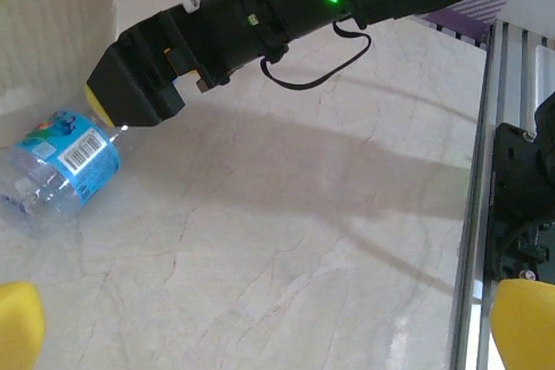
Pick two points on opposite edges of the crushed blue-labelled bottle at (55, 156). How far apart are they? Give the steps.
True size ≈ 6.9 cm
Endpoints: (30, 132), (95, 195)
Apparent size = √((95 - 30)² + (195 - 132)²) = 91 px
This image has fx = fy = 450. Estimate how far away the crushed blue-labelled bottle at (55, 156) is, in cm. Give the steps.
Depth = focal length × true size / apparent size = 450 × 6.9 / 91 = 34.1 cm
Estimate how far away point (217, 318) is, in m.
0.354
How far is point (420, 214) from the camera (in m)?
0.443
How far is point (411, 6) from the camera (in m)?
0.255
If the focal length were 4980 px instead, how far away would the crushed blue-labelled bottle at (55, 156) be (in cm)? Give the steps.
Depth = focal length × true size / apparent size = 4980 × 6.9 / 91 = 377.6 cm
